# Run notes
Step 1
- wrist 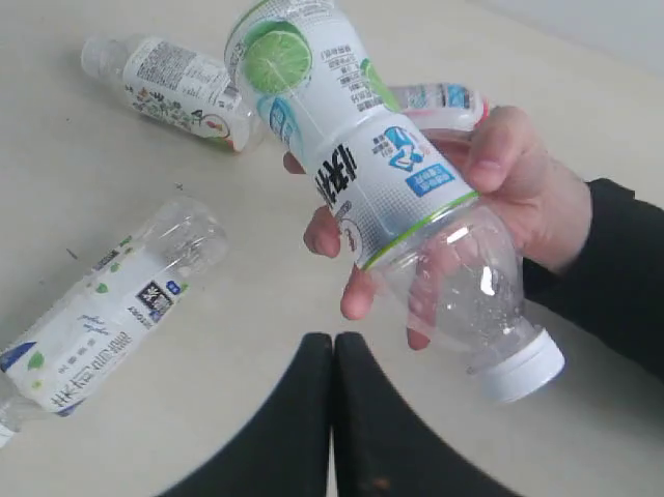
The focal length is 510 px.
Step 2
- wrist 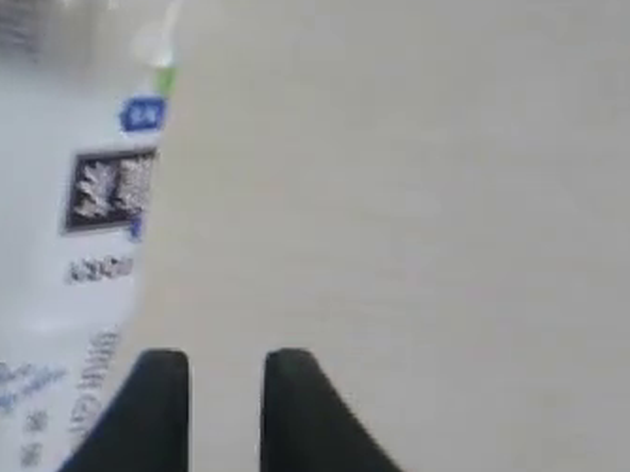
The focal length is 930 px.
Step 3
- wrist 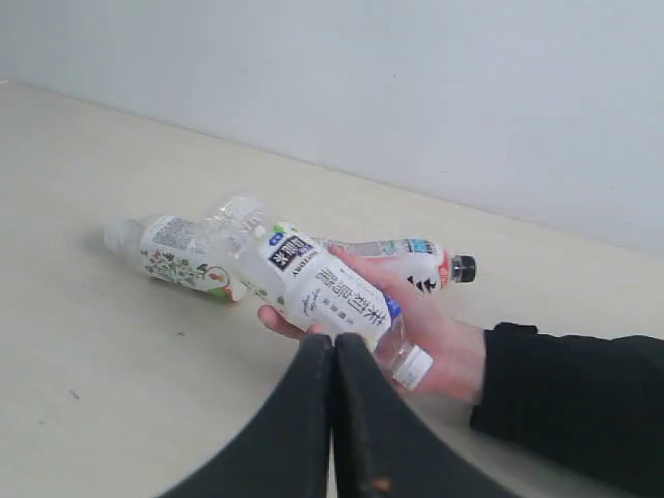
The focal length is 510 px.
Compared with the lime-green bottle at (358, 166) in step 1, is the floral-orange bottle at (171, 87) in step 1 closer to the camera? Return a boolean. false
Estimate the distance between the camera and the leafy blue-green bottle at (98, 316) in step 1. 0.350 m
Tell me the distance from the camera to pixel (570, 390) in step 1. 0.419 m
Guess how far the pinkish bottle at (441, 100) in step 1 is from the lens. 0.465 m
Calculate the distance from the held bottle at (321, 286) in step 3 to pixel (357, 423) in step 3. 0.244 m
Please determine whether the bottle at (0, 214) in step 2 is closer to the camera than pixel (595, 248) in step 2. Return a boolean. true
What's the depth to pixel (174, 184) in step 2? 0.227 m
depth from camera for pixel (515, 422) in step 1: 0.403 m
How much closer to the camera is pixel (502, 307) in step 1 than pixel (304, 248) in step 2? 0.046 m
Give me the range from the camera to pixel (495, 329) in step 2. 0.246 m
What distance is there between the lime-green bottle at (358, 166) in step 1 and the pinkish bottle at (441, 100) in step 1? 0.309 m
